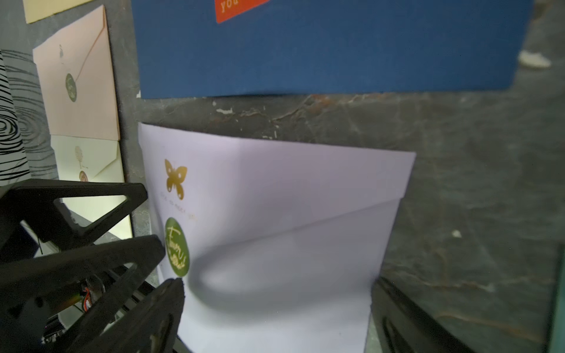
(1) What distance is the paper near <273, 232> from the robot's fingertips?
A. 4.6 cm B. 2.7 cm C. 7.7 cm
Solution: B
